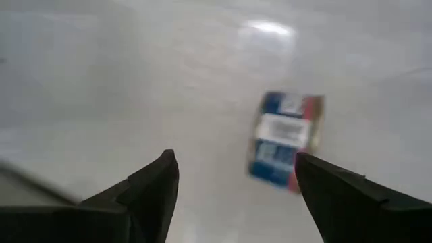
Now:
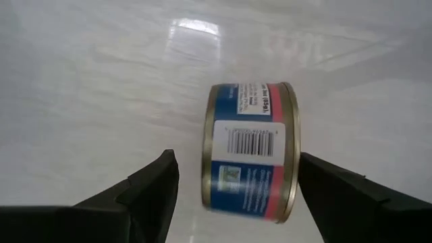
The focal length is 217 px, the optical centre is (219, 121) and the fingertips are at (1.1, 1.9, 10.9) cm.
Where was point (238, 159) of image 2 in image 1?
[275, 140]
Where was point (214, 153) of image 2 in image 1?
[259, 134]
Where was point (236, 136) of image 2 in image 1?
[276, 125]
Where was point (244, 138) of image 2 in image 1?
[281, 127]
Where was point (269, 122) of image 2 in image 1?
[300, 119]
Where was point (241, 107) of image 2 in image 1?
[282, 108]
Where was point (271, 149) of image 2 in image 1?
[298, 136]
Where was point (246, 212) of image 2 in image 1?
[275, 181]
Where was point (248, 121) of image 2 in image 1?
[286, 117]
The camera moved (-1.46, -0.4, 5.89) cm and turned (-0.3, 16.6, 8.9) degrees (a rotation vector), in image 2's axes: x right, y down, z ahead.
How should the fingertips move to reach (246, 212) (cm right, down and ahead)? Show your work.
In image 1: (275, 181)
Lens distortion: small
Corrected for the turn = (275, 181) rotated by (0.3, -16.6, -8.9) degrees = (219, 173)
Disparity in y = 173 - 212 = -39 px
Pixels from centre = 173 - 121 = 52 px
Depth = (focal length * move down - pixels from centre * move ahead) / disparity = (217 * (-0.4) - 52 * 5.89) / (-39) = (-86.8 - 306.28) / (-39) = -393.08 / (-39) = 10.1 cm
Right of the camera = (x - centre x) * depth / focal length = (246 - 219) * 10.1 / 217 = 1.3 cm
Down from the camera = (y - centre y) * depth / focal length = (212 - 121) * 10.1 / 217 = 4.2 cm
From the fingertips = (right, down, depth) - fingertips = (1.3, 4.2, 10.1) - (1.1, 1.9, 10.9) = (0.2, 2.3, -0.8) cm
Is that point where the fingertips would close? no
